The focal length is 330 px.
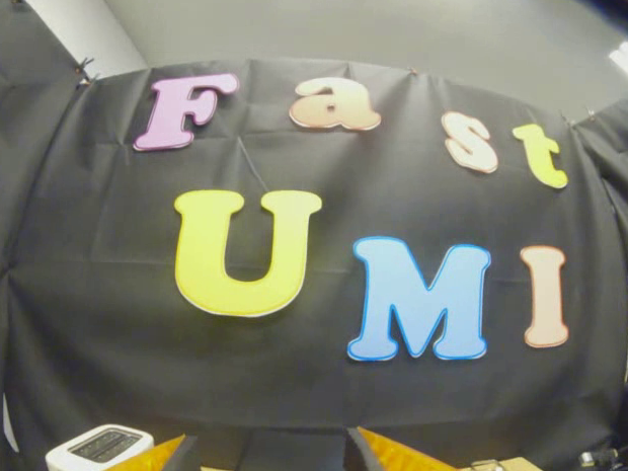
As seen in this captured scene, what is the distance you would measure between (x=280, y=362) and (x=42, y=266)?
69.9cm

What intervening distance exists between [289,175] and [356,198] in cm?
18.6

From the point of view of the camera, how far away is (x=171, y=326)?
2.155 feet

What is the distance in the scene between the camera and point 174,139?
2.869 ft

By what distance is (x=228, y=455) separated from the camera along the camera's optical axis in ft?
1.931

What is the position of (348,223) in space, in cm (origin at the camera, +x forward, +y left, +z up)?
(80.5, -8.7, 3.6)

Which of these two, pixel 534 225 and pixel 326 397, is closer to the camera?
pixel 326 397

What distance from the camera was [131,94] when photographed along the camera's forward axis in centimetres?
91.9

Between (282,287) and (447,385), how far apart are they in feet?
1.601

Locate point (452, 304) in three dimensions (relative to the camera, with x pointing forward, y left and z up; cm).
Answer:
(73.4, -34.7, -17.5)

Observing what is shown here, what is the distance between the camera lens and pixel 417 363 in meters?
0.678

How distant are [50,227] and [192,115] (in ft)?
1.892

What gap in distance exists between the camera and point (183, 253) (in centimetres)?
72.5

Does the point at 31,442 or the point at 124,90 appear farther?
the point at 124,90

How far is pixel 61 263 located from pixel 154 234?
28.2 cm

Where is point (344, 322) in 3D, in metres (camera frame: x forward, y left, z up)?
(0.703, -0.073, -0.219)

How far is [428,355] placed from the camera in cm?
68.6

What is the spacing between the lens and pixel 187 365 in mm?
634

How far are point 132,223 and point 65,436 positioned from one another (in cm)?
72.5

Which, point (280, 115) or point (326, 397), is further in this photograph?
point (280, 115)

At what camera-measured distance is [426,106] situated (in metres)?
1.027
